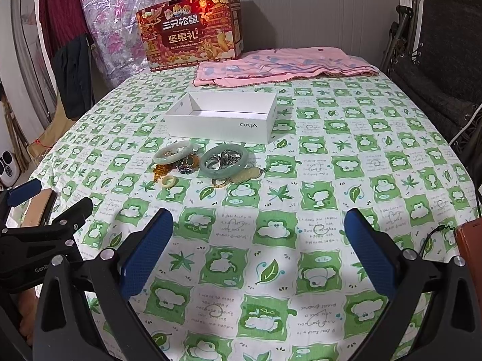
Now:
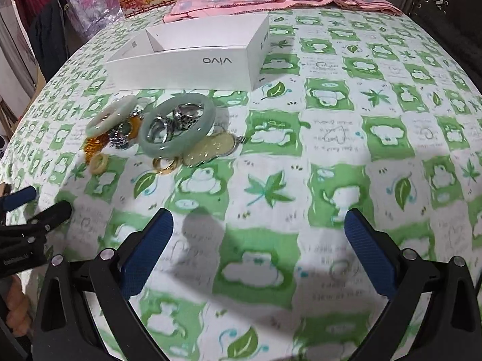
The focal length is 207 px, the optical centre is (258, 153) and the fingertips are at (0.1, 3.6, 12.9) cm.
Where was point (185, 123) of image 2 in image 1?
[230, 161]
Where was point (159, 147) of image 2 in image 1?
[215, 173]
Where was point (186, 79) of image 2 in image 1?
[225, 134]
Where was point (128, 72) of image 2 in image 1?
[183, 125]
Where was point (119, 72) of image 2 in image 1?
[175, 124]
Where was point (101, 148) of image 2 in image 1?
[166, 172]
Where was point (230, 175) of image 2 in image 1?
[259, 187]
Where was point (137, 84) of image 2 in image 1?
[187, 134]
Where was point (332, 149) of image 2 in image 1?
[313, 174]
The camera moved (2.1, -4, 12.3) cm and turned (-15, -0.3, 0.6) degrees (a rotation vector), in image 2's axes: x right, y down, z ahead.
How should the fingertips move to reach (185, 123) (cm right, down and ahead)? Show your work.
Same point in image 1: (230, 161)
Lens distortion: too large to triangulate
Depth by eye ≈ 16.0 cm
Right of the camera ≈ -5.9 cm
Down from the camera ≈ -2.4 cm
From the fingertips = (right, down, depth) − fingertips = (-5.9, -2.4, 16.0) − (0.1, 3.6, 12.9) = (-6.0, -6.0, 3.1) cm
Would closing now pinch that exact spot? no
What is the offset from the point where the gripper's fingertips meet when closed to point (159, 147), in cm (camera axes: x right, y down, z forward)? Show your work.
Same point in image 1: (215, 173)
Lens distortion: too large to triangulate
Depth by eye ≈ 13.9 cm
Right of the camera ≈ -7.2 cm
Down from the camera ≈ -0.5 cm
From the fingertips = (right, down, depth) − fingertips = (-7.2, -0.5, 13.9) − (0.1, 3.6, 12.9) = (-7.3, -4.1, 1.0) cm
Would closing now pinch that exact spot? no
